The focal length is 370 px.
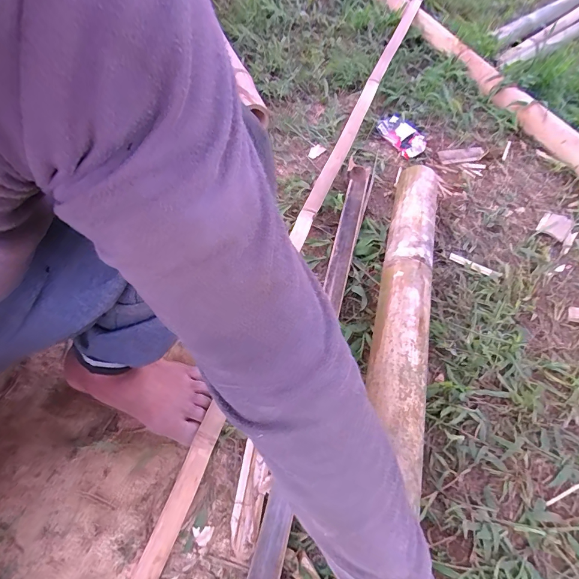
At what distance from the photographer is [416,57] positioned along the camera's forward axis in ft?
3.493

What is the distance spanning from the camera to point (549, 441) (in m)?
0.520

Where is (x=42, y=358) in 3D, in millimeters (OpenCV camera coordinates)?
(-368, 103, 547)

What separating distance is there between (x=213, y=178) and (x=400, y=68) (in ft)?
3.541

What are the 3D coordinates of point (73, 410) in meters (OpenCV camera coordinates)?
(-0.307, 0.173, 0.522)

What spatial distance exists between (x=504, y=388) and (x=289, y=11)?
1.294 m

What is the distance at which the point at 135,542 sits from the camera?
0.443 m

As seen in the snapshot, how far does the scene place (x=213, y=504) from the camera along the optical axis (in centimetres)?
47.5

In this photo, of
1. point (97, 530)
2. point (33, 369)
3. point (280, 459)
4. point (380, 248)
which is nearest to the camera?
point (280, 459)

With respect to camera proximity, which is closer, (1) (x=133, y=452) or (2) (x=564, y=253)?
(1) (x=133, y=452)

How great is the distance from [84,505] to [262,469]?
0.745 ft

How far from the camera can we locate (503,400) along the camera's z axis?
54.5 cm

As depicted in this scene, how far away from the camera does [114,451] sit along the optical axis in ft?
1.634

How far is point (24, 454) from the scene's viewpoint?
19.11 inches

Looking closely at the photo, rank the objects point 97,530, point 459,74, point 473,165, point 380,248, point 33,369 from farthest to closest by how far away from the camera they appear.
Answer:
point 459,74 > point 473,165 > point 380,248 > point 33,369 > point 97,530

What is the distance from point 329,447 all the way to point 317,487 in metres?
0.031

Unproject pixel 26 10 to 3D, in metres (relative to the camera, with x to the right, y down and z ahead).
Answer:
(-0.075, -0.079, 0.104)

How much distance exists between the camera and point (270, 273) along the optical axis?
0.187 metres

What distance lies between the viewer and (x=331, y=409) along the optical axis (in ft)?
0.714

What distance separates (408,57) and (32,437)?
125.8 centimetres

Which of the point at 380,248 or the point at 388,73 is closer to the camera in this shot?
the point at 380,248

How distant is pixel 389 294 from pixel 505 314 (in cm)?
25.5

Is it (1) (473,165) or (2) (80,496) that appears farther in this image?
(1) (473,165)
